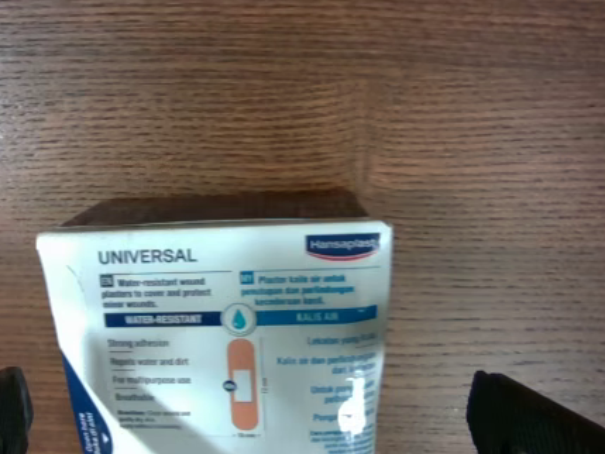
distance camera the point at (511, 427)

8.4 centimeters.

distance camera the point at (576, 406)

16.0 centimeters.

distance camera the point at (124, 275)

10.0 centimeters.

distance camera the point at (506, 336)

15.2 centimeters.

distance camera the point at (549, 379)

15.7 centimeters.

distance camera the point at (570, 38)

13.0 centimeters.

